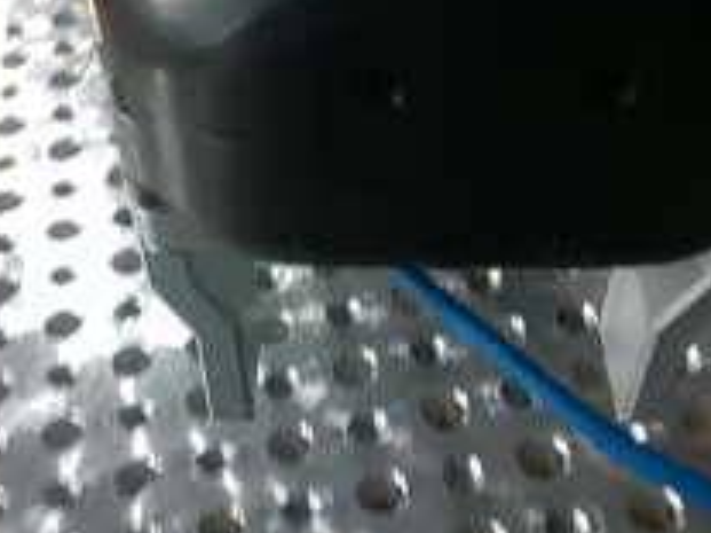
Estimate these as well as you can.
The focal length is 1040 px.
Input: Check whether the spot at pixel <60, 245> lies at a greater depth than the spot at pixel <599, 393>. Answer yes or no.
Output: Yes
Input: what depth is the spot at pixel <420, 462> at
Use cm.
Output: Estimated at 18.0 cm.
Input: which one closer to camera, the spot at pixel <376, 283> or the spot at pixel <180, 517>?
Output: The spot at pixel <180, 517>, by the look of it.
